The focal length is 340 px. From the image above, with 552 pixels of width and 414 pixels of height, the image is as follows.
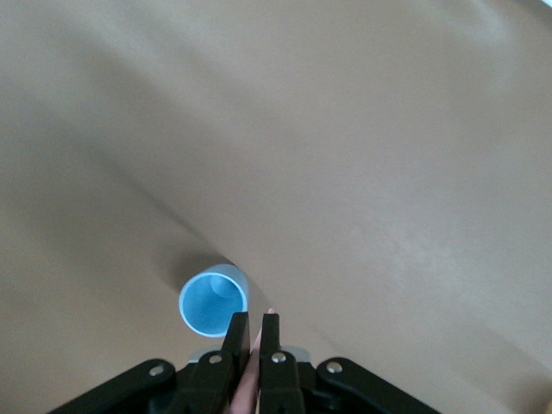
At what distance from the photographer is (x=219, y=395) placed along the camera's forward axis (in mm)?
92

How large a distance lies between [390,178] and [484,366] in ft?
1.035

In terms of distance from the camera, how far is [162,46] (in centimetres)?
47.6

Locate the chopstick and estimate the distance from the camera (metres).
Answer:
[246,390], 0.114 metres

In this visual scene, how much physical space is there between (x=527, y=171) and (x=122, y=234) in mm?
600

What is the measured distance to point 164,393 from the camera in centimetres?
10.6

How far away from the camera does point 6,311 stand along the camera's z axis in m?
0.507

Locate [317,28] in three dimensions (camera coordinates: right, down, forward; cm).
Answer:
(5.6, -25.4, 47.0)

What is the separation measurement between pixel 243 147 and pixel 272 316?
0.358 m

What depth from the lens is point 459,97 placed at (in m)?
0.475

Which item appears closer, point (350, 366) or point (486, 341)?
point (350, 366)

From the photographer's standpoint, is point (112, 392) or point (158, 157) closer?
point (112, 392)

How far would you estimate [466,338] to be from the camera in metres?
0.493

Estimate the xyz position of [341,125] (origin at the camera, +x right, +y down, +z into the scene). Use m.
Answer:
(0.092, -0.119, 0.480)

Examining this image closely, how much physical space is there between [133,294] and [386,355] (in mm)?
392

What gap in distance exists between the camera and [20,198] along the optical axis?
49.5 cm

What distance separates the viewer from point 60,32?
47.6 cm

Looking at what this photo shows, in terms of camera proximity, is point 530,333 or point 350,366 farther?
point 530,333
